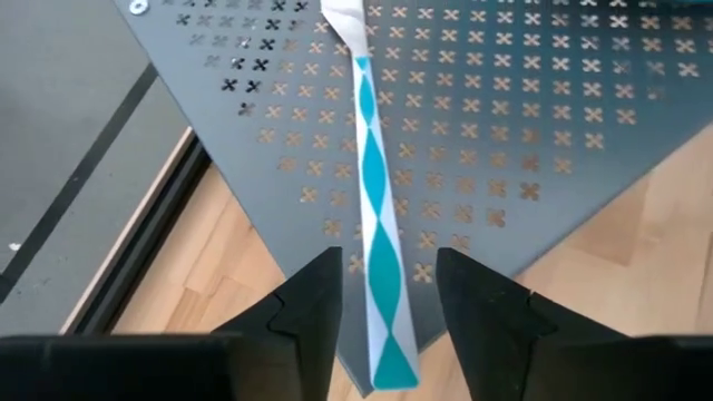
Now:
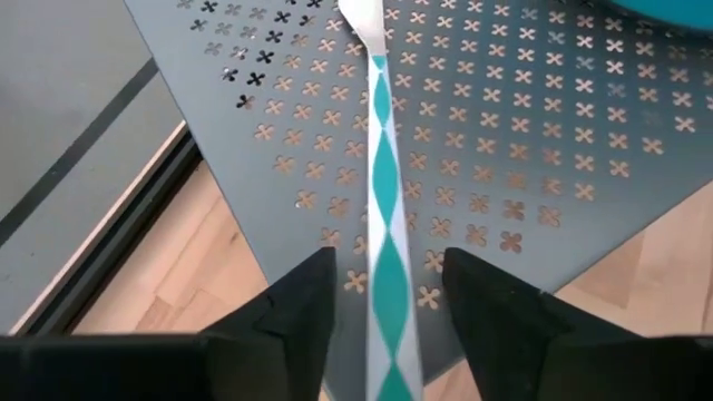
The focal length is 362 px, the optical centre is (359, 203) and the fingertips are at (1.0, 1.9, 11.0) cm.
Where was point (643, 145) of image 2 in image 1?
[617, 117]
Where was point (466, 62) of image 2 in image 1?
[447, 52]
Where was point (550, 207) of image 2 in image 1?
[531, 183]
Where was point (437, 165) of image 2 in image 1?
[425, 152]
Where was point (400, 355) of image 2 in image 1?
[395, 328]
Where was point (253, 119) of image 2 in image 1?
[255, 125]
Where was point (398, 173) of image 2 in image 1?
[385, 167]
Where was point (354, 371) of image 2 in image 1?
[359, 338]
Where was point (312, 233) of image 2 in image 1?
[317, 224]
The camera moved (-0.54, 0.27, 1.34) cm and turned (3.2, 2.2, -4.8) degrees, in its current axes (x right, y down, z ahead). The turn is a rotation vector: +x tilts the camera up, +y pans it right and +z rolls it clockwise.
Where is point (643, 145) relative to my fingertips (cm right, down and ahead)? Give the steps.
Same point in image 1: (617, 117)
Lens distortion: small
Without the rotation = (617, 117) rotated by (-3.2, -2.2, 4.8) degrees = (599, 160)
Disparity in x = 599 - 643 = -44 px
Pixels from centre = 599 - 359 = 240 px
Depth = (focal length * move right - pixels from centre * move ahead) / disparity = (362 * (-0.54) - 240 * 1.34) / (-44) = (-195.48 - 321.6) / (-44) = -517.08 / (-44) = 11.8 cm
Right of the camera = (x - centre x) * depth / focal length = (643 - 359) * 11.8 / 362 = 9.3 cm
Down from the camera = (y - centre y) * depth / focal length = (145 - 203) * 11.8 / 362 = -1.9 cm
Offset = (right, down, depth) - fingertips = (9.3, -1.9, 11.8) - (1.0, 1.9, 11.0) = (8.3, -3.8, 0.8) cm
Would the fingertips close on that exact spot? no
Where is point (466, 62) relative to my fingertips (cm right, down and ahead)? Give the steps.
Same point in image 1: (447, 52)
Lens distortion: small
Without the rotation = (447, 52) rotated by (-3.2, -2.2, 4.8) degrees = (442, 83)
Disparity in x = 442 - 466 = -24 px
Pixels from centre = 442 - 359 = 83 px
Depth = (focal length * move right - pixels from centre * move ahead) / disparity = (362 * (-0.54) - 83 * 1.34) / (-24) = (-195.48 - 111.22) / (-24) = -306.7 / (-24) = 12.8 cm
Right of the camera = (x - centre x) * depth / focal length = (466 - 359) * 12.8 / 362 = 3.8 cm
Down from the camera = (y - centre y) * depth / focal length = (62 - 203) * 12.8 / 362 = -5.0 cm
Offset = (right, down, depth) - fingertips = (3.8, -5.0, 12.8) - (1.0, 1.9, 11.0) = (2.8, -6.9, 1.8) cm
Would the fingertips close on that exact spot? no
